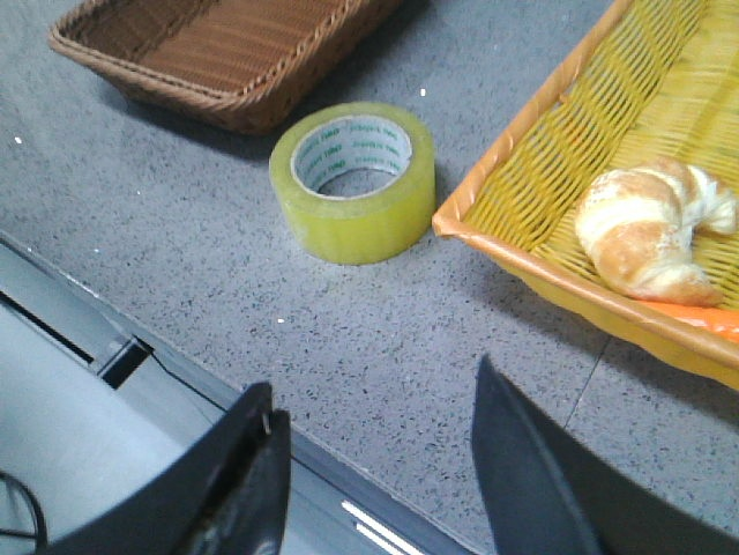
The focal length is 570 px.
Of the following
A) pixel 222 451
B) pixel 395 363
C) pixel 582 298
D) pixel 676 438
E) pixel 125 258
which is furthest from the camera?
pixel 125 258

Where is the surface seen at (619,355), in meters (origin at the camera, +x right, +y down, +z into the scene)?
(0.142, 0.051, 0.320)

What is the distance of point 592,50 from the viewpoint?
1.295 ft

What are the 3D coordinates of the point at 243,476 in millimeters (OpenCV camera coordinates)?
(-17, 30, 81)

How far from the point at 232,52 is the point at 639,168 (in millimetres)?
381

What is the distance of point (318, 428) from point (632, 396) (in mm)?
170

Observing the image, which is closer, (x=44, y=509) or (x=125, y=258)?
(x=125, y=258)

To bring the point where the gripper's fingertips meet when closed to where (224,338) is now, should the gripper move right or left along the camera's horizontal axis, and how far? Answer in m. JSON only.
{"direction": "left", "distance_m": 0.093}

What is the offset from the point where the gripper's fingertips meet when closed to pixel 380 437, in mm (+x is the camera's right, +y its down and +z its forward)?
(5, 62, 193)

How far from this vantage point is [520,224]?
1.134ft

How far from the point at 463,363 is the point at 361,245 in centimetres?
10.0

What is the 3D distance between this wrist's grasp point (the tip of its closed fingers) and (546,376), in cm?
22.6

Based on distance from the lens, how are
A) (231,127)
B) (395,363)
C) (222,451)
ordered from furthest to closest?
(231,127) → (395,363) → (222,451)

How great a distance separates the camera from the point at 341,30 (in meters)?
0.46

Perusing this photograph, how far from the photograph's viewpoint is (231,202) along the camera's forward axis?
437mm

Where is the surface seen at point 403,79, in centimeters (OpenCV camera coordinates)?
(3.3, -16.2, 50.1)

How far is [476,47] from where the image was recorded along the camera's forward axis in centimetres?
51.5

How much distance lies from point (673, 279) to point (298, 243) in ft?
0.77

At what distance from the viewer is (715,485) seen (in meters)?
0.27

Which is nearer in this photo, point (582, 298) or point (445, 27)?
point (582, 298)

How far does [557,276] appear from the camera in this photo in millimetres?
269

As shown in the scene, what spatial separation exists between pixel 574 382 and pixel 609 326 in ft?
0.13

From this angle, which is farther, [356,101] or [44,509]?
[44,509]

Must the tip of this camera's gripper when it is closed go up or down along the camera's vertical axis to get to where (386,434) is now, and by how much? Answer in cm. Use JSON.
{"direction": "down", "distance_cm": 6.1}

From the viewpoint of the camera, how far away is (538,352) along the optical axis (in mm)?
328

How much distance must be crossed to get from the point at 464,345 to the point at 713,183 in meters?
0.17

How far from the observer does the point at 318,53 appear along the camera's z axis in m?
0.44
